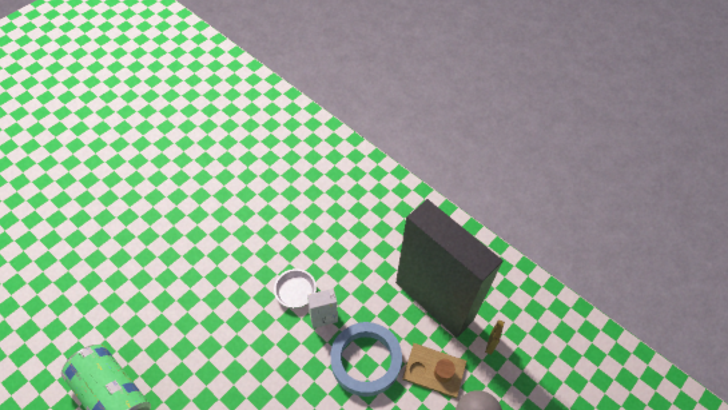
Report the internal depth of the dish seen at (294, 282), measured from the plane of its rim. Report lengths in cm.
1.3 centimeters
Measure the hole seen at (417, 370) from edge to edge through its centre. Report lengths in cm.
2.4 centimeters
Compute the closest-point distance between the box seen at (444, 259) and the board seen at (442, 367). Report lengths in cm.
3.2 centimeters
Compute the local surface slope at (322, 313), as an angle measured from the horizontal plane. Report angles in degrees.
89°
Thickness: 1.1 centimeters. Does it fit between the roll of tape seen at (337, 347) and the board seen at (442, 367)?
no
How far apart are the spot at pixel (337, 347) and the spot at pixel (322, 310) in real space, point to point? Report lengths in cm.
6.2 centimeters
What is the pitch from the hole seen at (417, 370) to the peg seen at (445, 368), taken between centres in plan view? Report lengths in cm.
3.8 centimeters
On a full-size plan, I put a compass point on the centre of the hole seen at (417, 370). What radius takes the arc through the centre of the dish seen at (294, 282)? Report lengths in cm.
22.8 centimeters
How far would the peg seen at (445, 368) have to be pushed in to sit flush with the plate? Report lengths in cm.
2.2 centimeters
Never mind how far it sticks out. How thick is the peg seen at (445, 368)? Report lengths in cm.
2.9 centimeters
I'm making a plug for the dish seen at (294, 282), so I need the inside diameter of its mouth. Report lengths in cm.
6.1 centimeters
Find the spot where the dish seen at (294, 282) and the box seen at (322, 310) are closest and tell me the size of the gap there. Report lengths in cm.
1.3 centimeters
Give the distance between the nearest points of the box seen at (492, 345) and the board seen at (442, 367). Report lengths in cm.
3.4 centimeters
